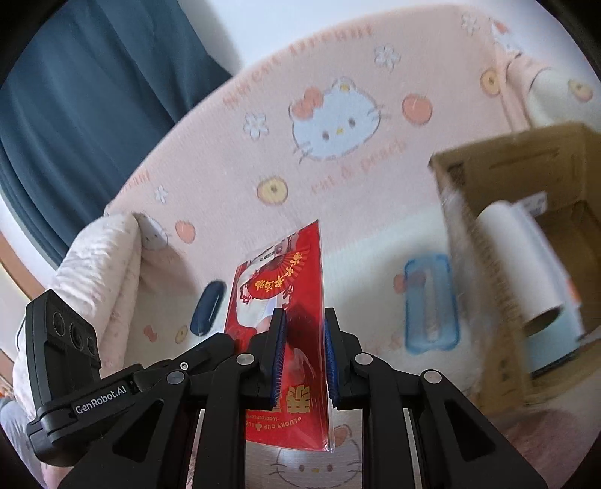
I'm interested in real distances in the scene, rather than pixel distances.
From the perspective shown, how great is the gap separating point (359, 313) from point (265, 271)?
240 mm

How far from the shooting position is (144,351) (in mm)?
555

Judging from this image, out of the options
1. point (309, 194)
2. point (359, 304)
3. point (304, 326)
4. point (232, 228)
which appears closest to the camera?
point (304, 326)

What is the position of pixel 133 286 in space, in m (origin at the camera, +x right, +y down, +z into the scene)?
(-0.491, 0.094, 0.533)

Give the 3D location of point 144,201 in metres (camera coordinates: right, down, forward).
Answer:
(-0.454, -0.154, 0.538)

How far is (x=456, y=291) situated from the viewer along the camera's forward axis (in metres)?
0.275

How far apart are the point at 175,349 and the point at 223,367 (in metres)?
0.604

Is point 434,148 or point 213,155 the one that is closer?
point 434,148

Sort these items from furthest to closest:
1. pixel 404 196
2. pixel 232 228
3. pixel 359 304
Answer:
pixel 232 228, pixel 404 196, pixel 359 304

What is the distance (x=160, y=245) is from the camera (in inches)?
23.92

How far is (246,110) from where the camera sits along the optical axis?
39.7 cm

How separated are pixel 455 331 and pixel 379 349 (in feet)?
0.367

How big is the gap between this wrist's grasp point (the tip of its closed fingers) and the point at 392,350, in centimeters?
22.2

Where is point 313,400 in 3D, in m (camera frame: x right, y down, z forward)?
(0.005, 0.067, 0.091)

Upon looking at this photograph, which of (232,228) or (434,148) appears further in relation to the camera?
(232,228)

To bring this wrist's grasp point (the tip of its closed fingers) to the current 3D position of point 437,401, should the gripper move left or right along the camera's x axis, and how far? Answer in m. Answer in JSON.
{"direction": "right", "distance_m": 0.040}

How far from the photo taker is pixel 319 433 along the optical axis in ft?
0.265

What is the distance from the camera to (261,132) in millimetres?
419

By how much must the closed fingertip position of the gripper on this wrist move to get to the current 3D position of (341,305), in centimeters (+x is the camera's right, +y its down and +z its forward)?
(6.6, 5.0, 25.3)

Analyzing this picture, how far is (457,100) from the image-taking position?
309 mm

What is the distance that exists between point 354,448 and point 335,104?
0.561 m

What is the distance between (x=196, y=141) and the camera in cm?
44.2

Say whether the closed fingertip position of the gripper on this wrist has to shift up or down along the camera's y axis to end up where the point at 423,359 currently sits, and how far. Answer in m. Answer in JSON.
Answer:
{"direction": "down", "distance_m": 0.102}

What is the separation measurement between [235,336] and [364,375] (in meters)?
0.104

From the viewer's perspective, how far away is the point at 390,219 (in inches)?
17.15

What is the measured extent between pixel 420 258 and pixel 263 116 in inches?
15.74
